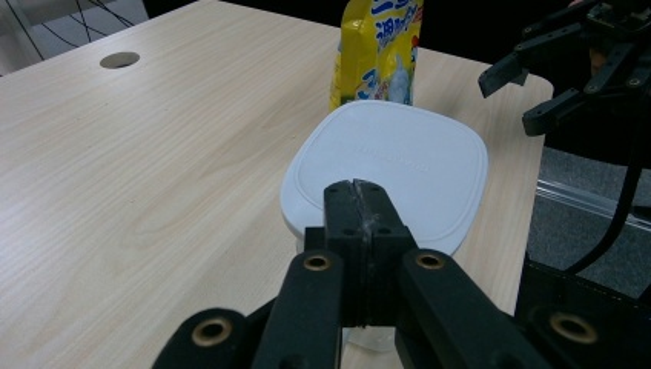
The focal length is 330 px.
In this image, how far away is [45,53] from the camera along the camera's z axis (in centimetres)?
143.4

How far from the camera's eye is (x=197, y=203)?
0.27m

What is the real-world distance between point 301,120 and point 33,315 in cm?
26.3

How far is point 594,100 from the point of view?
25.0 cm

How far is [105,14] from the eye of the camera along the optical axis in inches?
60.08

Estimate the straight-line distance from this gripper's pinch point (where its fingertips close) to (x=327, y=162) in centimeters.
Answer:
2.7

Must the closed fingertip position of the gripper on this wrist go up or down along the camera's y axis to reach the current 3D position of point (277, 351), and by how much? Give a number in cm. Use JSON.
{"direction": "down", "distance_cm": 1.8}

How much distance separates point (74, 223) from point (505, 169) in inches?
14.44

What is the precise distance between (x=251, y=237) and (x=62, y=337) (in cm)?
12.6

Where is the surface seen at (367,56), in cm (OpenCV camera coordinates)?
(2.8, -8.5, 22.1)

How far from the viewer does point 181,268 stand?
0.763 feet

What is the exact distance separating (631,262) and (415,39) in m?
0.96

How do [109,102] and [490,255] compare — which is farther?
[109,102]

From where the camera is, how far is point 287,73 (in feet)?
1.39

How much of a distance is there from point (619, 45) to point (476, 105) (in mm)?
141

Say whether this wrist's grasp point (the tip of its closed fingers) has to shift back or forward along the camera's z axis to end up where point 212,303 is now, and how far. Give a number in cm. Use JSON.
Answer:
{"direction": "forward", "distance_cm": 10.2}

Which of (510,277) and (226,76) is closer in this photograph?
(510,277)

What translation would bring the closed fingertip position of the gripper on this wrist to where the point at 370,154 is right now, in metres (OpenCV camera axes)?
(0.008, -0.020, 0.021)

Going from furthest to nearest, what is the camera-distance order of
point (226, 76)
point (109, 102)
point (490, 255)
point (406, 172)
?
point (226, 76)
point (109, 102)
point (490, 255)
point (406, 172)

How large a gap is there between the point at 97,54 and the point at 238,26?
202 mm

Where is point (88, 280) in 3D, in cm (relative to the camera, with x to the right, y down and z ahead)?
(-16.1, 6.5, 22.5)

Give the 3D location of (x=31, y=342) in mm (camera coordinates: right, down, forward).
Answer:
(-175, 94, 197)

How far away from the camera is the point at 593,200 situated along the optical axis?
928mm

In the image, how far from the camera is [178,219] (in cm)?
26.1

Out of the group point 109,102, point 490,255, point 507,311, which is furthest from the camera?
point 109,102

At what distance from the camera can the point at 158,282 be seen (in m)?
0.23

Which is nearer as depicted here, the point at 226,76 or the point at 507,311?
the point at 507,311
